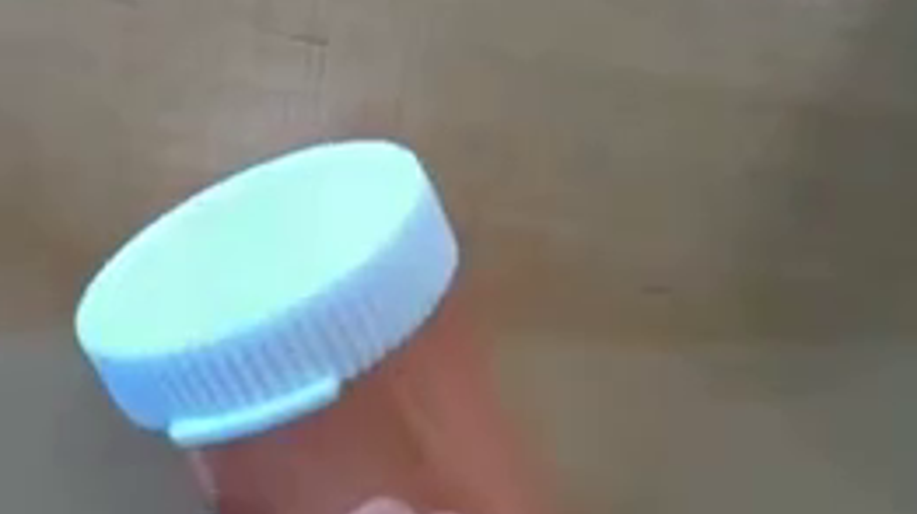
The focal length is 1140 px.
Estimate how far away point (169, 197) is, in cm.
9.8
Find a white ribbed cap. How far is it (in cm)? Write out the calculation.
Position in the image: (267, 291)
Edge pixels: (103, 378), (438, 211)
Apparent size = sqrt((438 - 103)^2 + (378 - 211)^2) = 374 px
Actual size: about 2.8 cm
Depth = focal length * actual size / apparent size = 1140 * 2.8 / 374 = 8.5 cm
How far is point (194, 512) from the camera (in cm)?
11.6
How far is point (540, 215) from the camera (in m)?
0.097
